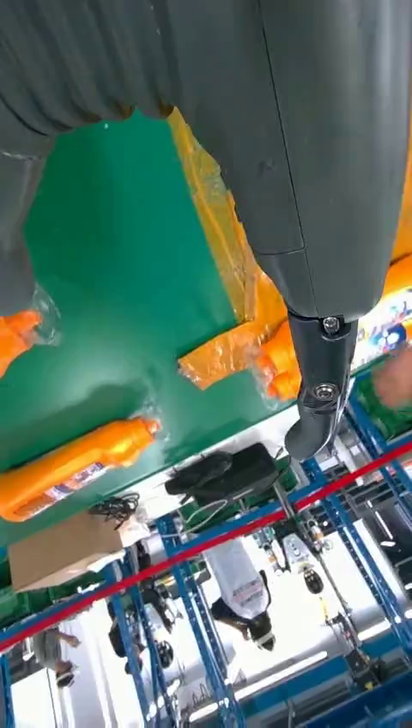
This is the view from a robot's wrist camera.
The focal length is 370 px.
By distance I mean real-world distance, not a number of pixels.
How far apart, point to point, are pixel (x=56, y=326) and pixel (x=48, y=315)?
They're about 2.2 cm apart.
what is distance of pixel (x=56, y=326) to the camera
It's roughly 36.9 cm from the lens.
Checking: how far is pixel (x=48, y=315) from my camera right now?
Roughly 34.8 cm.
